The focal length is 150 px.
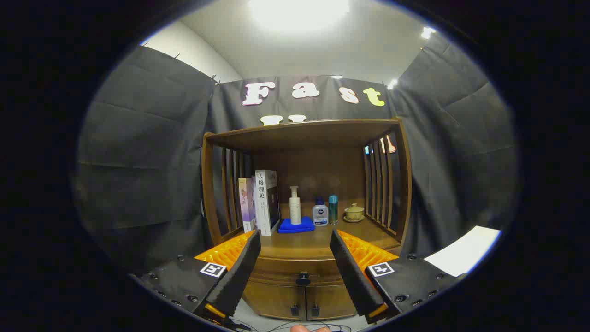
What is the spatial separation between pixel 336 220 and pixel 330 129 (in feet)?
1.347

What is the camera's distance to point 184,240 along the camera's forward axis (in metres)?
0.626

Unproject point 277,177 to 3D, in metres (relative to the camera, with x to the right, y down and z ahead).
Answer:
(-0.097, 0.027, 0.697)

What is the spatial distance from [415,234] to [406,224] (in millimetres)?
828

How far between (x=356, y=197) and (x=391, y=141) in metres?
0.752

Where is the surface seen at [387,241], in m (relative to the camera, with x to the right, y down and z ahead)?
(0.265, 0.236, 0.346)

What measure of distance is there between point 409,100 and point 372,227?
1355 millimetres

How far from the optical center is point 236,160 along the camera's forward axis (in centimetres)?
55.8

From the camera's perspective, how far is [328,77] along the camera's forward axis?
1.295 meters

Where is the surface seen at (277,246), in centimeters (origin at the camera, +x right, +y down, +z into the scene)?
(-6.5, 25.8, 40.7)

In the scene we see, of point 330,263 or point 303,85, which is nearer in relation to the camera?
point 330,263

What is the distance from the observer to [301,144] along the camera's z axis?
56.7cm

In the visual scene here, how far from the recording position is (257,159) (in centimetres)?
70.9

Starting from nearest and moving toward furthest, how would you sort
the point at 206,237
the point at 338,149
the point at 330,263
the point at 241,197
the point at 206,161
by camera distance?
the point at 330,263 < the point at 206,161 < the point at 241,197 < the point at 338,149 < the point at 206,237

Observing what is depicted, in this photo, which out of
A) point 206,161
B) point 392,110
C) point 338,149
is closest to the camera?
point 206,161

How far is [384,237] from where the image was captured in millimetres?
375

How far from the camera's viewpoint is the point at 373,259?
0.257 ft

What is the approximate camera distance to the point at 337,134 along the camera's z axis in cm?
44.7

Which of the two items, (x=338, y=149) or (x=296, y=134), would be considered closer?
(x=296, y=134)

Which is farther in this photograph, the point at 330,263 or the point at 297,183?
the point at 297,183

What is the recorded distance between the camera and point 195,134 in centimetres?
89.8

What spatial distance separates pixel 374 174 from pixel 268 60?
9.015ft

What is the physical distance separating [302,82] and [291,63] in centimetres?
125.5
